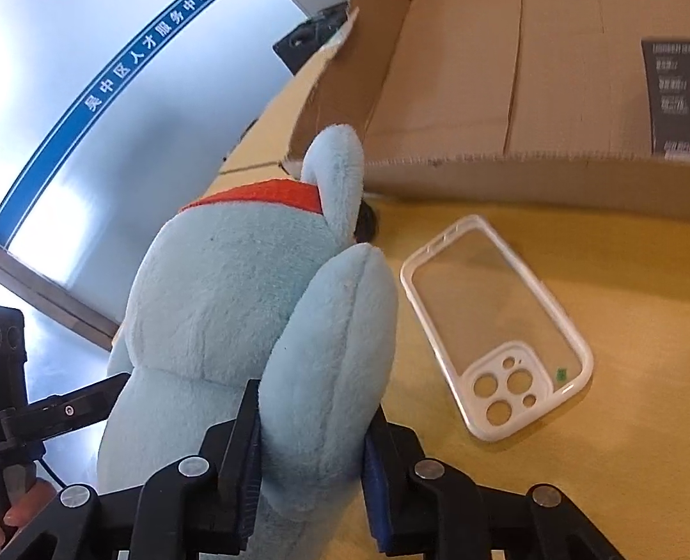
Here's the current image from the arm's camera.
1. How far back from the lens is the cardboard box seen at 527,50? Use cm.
It's 27.3 cm away.
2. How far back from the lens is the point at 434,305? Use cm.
It's 25.8 cm away.
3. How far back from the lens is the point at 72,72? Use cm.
It's 95.0 cm away.
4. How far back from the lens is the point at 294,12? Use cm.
It's 139.0 cm away.
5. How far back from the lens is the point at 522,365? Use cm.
It's 19.5 cm away.
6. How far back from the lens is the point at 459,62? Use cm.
It's 32.7 cm away.
